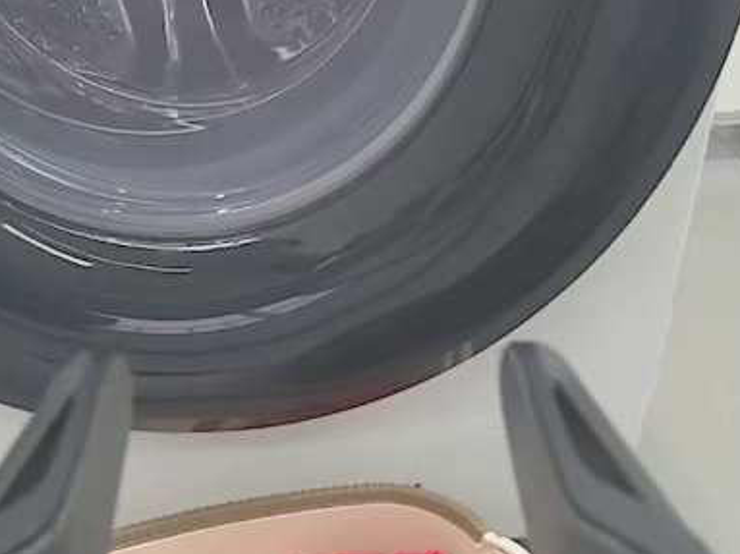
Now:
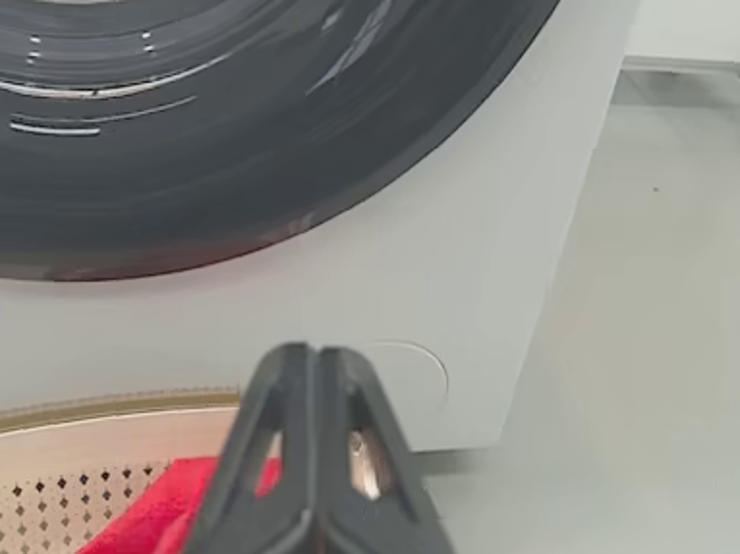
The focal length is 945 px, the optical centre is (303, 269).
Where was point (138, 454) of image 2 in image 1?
out of view
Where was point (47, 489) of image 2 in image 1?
out of view
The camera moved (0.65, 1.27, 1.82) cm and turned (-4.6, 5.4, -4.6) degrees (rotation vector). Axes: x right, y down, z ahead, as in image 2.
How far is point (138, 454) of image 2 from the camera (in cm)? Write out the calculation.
Match in image 1: out of view, so can't triangulate
Depth ~ 53.6 cm
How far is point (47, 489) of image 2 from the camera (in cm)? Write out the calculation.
Match in image 1: out of view, so can't triangulate
Depth ~ 52.7 cm
